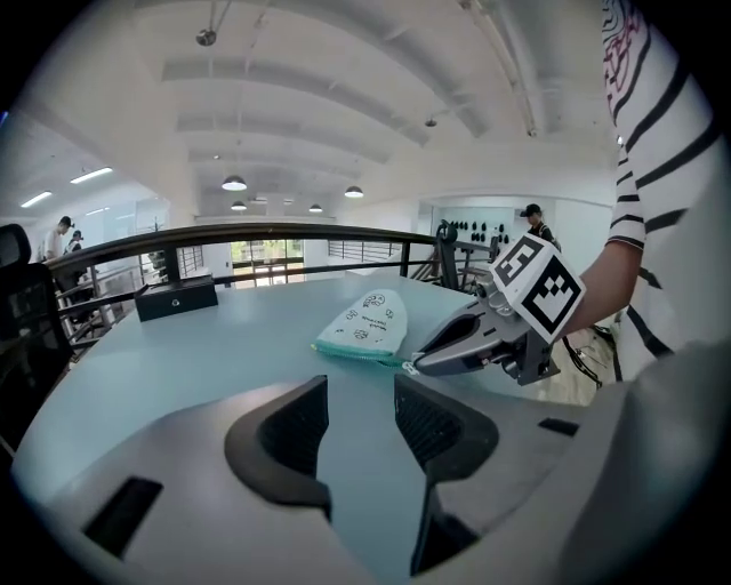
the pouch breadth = 132 millimetres.
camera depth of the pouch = 298 millimetres.
